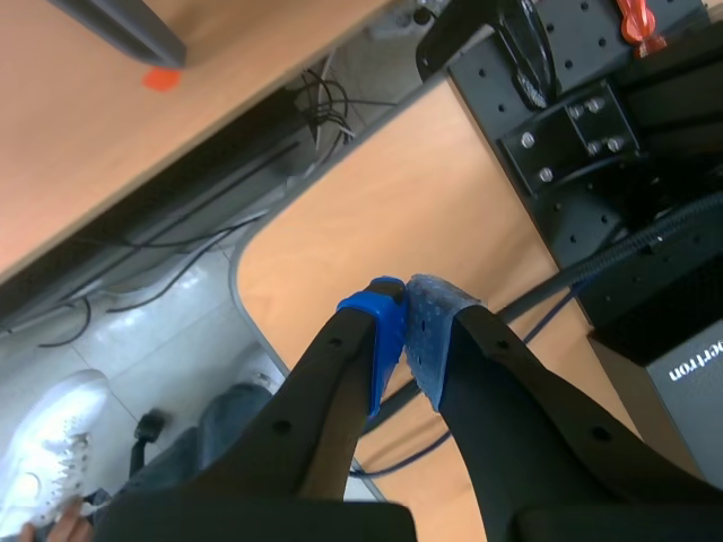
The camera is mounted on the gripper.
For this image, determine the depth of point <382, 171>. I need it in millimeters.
347 mm
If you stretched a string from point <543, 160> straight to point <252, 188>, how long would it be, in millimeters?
436 mm
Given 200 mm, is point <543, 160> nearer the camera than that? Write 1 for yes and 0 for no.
0
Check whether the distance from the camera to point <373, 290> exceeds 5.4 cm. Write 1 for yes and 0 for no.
1
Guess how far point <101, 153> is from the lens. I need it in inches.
13.5 in
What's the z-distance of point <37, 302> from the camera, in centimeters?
53.4 cm
